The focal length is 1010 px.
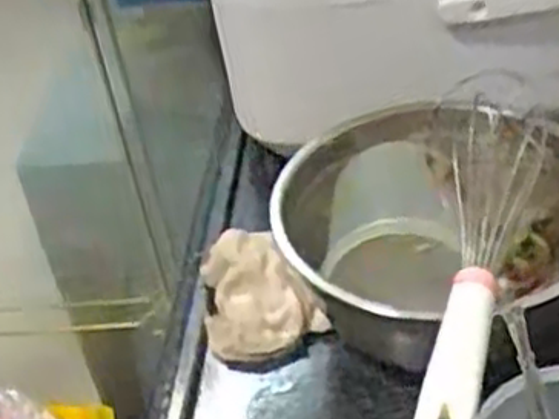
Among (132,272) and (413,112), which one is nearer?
(413,112)

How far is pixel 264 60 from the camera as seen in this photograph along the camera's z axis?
81.1 centimetres

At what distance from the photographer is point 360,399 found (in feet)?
2.054

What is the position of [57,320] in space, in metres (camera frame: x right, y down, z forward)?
(-0.280, 0.140, 1.330)

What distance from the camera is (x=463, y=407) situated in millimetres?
464

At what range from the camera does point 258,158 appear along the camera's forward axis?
0.818 metres

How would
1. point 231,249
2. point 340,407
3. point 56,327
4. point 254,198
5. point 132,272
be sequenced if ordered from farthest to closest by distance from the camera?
1. point 132,272
2. point 56,327
3. point 254,198
4. point 231,249
5. point 340,407

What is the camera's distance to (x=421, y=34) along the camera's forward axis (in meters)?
0.746

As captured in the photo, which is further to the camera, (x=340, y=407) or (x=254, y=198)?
(x=254, y=198)

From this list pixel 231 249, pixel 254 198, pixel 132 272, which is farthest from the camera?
pixel 132 272

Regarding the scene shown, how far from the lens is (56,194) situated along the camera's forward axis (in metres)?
1.493

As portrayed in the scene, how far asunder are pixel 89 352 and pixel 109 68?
36.7 cm

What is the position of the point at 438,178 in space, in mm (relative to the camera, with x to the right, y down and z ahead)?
(102, -20, 644)

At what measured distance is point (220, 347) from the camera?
2.189ft

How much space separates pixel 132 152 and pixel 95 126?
6.0 cm

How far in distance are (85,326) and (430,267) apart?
0.722m

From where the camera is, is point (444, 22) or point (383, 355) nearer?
point (383, 355)

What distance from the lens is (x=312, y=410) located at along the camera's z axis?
2.082 ft

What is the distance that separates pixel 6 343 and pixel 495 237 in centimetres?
83.8

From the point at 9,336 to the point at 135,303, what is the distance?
0.165m

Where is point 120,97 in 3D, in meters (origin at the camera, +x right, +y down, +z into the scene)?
(-0.207, -0.148, 1.356)

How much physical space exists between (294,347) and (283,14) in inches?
9.49

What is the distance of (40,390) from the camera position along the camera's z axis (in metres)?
1.367
